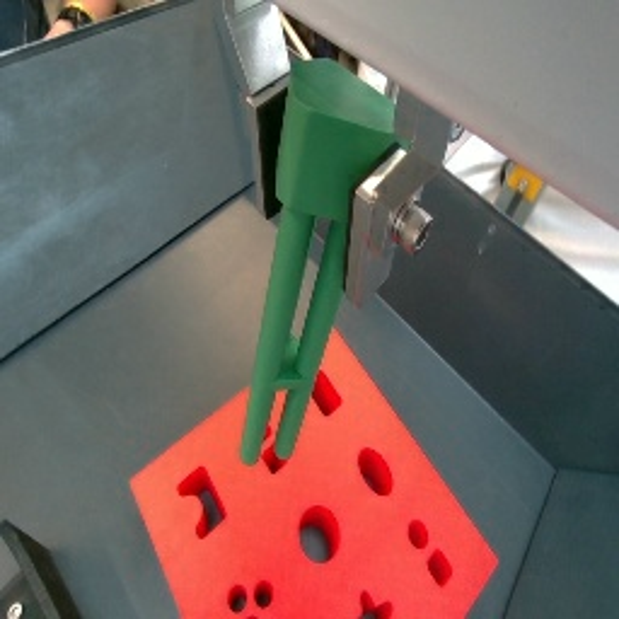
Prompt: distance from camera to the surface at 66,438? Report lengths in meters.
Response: approximately 0.378 m

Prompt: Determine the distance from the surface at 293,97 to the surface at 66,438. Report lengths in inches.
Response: approximately 15.1 in

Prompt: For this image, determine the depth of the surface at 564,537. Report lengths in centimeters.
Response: approximately 36.8 cm

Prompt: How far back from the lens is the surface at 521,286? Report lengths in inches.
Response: approximately 15.5 in

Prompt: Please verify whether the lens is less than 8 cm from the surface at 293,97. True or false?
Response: false

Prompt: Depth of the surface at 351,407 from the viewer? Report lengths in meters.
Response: approximately 0.377 m

